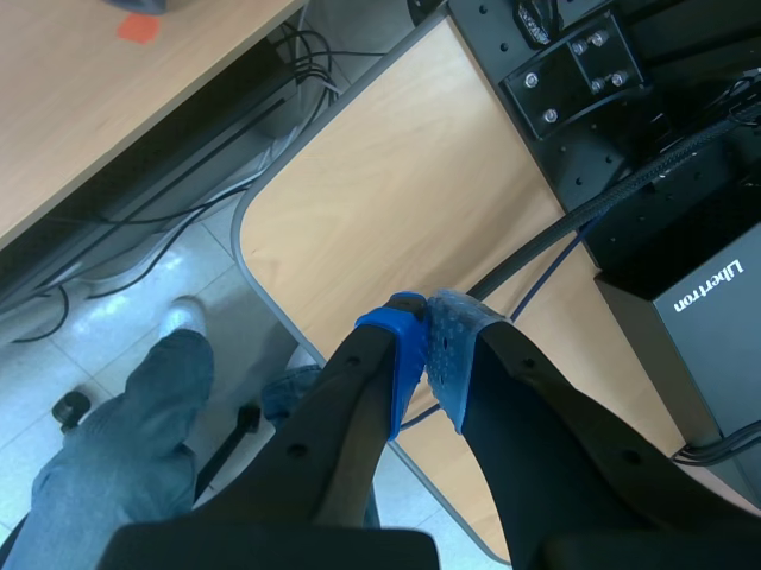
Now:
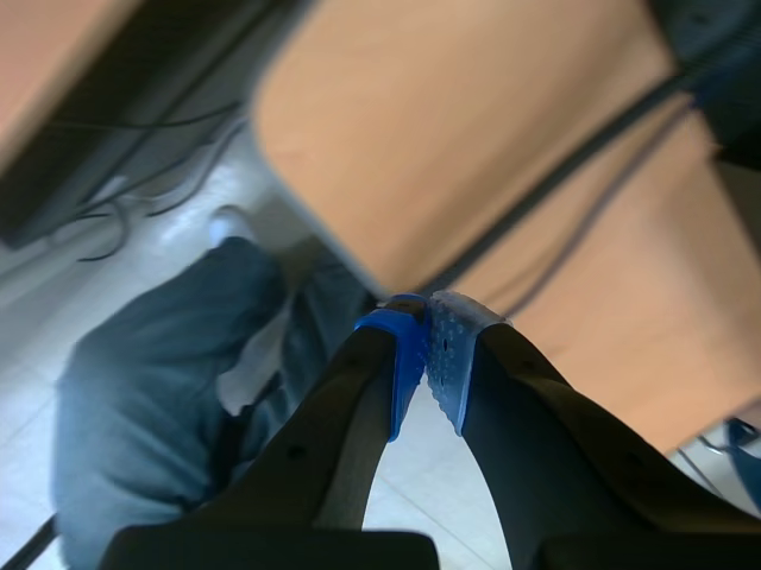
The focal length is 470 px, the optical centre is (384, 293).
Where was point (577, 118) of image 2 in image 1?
[496, 244]
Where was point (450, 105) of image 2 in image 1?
[399, 229]
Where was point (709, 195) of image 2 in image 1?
[596, 305]
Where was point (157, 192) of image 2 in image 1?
[102, 276]
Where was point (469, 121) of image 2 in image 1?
[414, 243]
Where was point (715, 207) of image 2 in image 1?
[601, 314]
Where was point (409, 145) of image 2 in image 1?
[366, 259]
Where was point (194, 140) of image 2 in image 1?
[149, 230]
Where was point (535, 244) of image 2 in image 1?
hidden
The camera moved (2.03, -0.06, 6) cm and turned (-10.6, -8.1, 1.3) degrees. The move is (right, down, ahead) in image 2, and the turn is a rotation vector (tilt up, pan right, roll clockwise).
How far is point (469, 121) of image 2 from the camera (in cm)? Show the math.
Same point in image 1: (414, 243)
Lens distortion: small
Corrected for the turn = (414, 243) rotated by (10.6, 8.1, -1.3) degrees = (482, 149)
Parallax in y = 149 - 121 = 28 px
Pixels from centre = 149 - 293 = -144 px
Depth = (focal length * move down - pixels from centre * move ahead) / parallax = (470 * (-0.06) - (-144) * 6) / 28 = (-28.2 - (-864)) / 28 = 835.8 / 28 = 29.8 cm
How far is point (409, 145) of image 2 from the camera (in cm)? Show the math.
Same point in image 1: (366, 259)
Lens distortion: small
Corrected for the turn = (366, 259) rotated by (10.6, 8.1, -1.3) degrees = (431, 169)
Parallax in y = 169 - 145 = 24 px
Pixels from centre = 169 - 293 = -124 px
Depth = (focal length * move down - pixels from centre * move ahead) / parallax = (470 * (-0.06) - (-124) * 6) / 24 = (-28.2 - (-744)) / 24 = 715.8 / 24 = 29.8 cm
